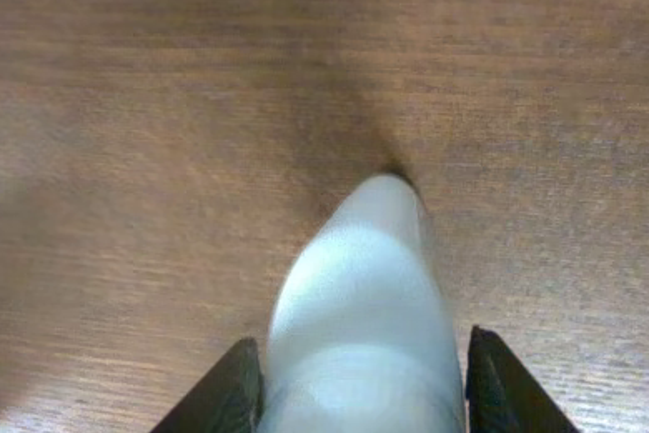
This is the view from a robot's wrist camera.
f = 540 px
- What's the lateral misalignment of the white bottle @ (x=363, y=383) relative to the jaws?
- 0.003 meters to the right
